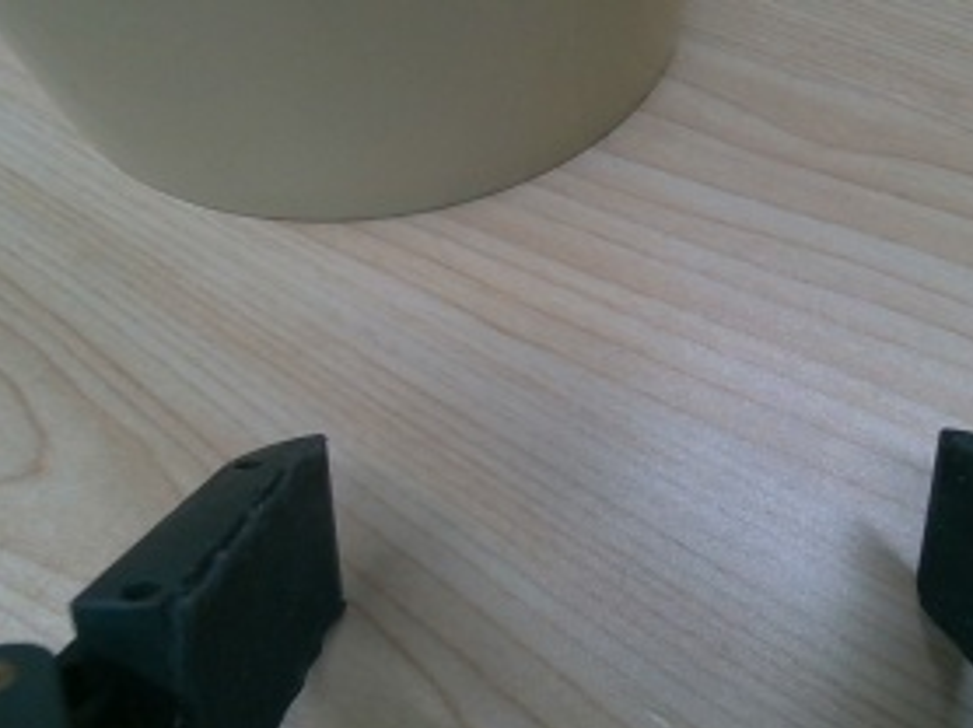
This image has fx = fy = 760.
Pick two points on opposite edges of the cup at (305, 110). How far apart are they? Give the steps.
True span ≈ 10.1 cm
Endpoints: (64, 110), (631, 110)
Span in the image = 631 − 64 = 567 px
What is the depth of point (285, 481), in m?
0.075
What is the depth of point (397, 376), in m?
0.118
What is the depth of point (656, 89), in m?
0.151
